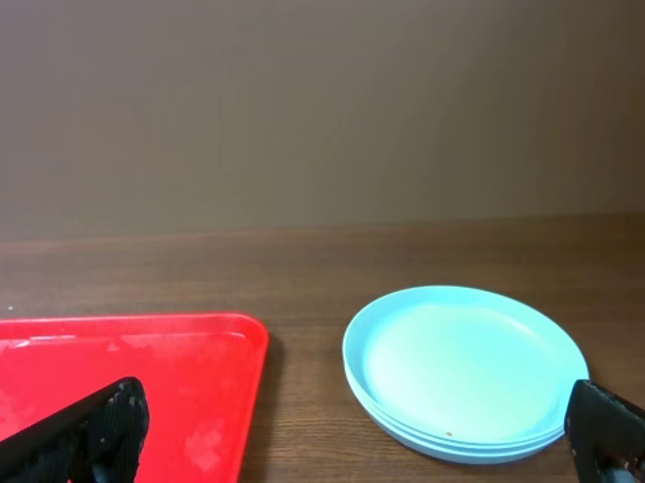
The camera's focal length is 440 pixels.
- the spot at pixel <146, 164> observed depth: 60.4 cm
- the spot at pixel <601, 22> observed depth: 51.1 cm
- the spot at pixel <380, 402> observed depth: 31.8 cm
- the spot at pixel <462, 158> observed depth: 59.2 cm
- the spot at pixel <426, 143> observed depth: 58.3 cm
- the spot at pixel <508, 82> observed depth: 54.6 cm
